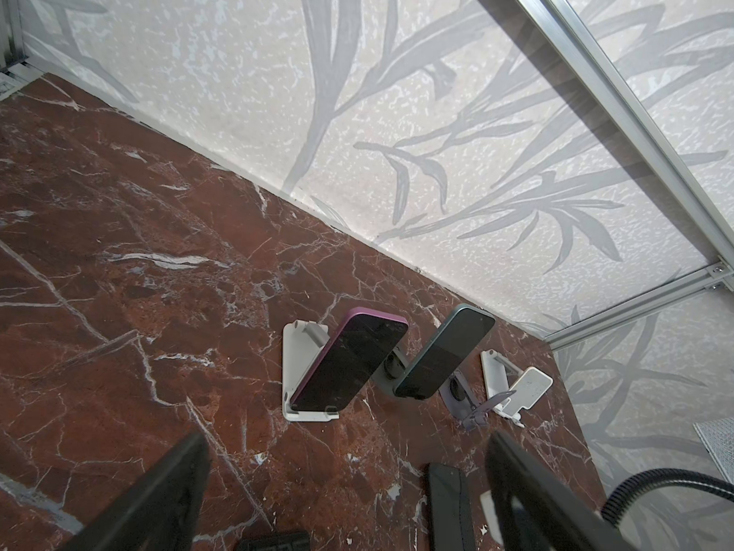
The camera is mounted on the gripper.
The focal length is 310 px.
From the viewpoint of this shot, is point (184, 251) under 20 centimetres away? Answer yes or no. no
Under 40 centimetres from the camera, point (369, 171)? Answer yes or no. no
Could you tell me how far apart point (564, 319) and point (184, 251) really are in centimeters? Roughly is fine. roughly 89 centimetres
